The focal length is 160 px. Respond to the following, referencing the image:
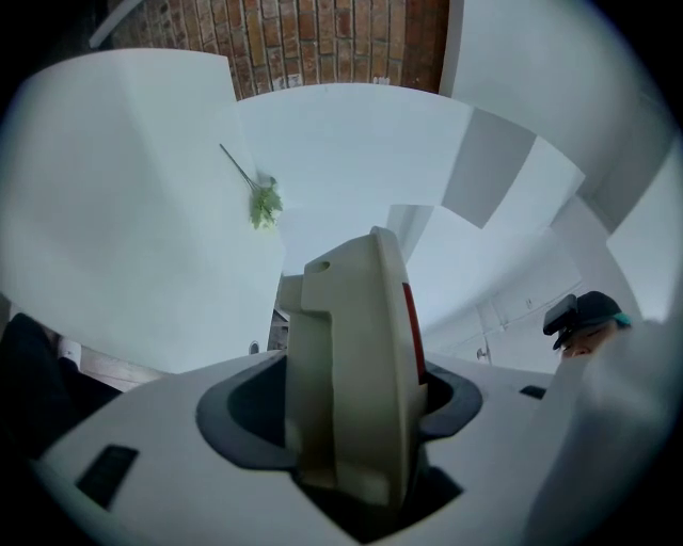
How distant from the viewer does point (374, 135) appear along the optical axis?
1.052 feet

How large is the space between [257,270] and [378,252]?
1.547ft

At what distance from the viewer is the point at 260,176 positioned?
40.7cm

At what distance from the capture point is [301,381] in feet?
0.270

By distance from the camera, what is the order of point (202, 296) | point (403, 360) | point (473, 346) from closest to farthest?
point (403, 360), point (202, 296), point (473, 346)

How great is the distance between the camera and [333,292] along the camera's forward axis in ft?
0.283

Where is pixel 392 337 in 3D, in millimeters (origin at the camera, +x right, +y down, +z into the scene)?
(24, 31, 68)

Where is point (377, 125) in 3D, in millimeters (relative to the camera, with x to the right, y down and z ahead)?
(88, -340, 299)

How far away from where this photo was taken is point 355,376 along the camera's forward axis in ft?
0.224

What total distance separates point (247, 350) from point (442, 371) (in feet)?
1.558

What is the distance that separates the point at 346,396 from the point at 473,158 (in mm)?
574

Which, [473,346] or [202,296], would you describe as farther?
[473,346]

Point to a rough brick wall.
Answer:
(320, 42)

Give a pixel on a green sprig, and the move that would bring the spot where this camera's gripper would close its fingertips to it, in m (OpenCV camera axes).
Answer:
(264, 203), offset (-0.237, -0.255, 0.334)

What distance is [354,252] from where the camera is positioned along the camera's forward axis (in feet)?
0.294

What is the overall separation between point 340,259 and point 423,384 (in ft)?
0.255

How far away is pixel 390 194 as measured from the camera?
0.447 metres

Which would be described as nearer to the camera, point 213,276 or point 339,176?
point 213,276

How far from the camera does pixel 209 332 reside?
264 mm
